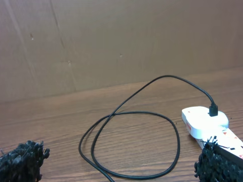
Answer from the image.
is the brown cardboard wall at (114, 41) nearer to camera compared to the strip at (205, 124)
No
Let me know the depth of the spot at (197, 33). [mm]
About 555 mm
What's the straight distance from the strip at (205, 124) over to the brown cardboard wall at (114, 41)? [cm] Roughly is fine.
About 40 cm
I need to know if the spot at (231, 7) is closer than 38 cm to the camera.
No
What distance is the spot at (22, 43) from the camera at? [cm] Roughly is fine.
About 58 cm
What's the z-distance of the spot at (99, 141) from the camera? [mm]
About 387 mm
